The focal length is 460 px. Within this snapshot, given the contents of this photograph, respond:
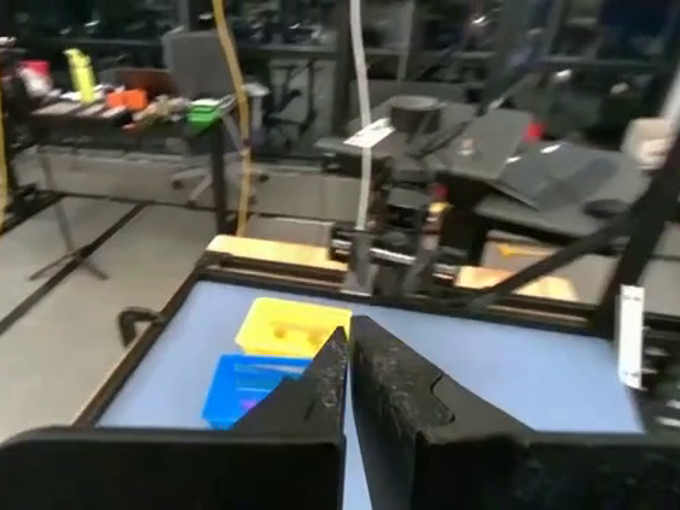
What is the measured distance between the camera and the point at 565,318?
0.82 meters

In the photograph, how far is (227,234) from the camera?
8.534 feet

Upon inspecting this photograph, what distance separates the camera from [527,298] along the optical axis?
0.87 metres

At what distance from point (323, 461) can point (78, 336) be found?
219.9 centimetres

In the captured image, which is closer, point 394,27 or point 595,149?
point 595,149

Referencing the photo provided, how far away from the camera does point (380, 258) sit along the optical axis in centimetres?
63.7

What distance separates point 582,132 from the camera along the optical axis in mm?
3700

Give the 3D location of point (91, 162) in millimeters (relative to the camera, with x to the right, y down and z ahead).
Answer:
(-2004, -747, 3543)

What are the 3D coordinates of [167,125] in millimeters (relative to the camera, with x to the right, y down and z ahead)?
(-790, -593, 2047)

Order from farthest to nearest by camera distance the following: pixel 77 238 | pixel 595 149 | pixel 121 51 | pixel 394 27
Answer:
pixel 121 51
pixel 394 27
pixel 77 238
pixel 595 149

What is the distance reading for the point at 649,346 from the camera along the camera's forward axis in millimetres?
796

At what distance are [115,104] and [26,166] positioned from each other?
5.334ft

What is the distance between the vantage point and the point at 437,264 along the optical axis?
626mm

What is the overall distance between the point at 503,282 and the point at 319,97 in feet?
10.63

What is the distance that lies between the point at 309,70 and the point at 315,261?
3.00m

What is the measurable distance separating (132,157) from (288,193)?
1.42 m

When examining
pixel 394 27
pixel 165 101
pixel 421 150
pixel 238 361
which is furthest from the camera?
pixel 394 27

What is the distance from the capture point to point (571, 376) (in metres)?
0.72

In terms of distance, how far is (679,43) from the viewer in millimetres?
3338

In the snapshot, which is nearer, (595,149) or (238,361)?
(238,361)

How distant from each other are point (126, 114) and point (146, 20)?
1719 millimetres

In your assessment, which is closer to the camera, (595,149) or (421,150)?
(421,150)

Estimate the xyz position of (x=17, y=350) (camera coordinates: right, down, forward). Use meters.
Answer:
(-1.339, 0.397, 1.792)
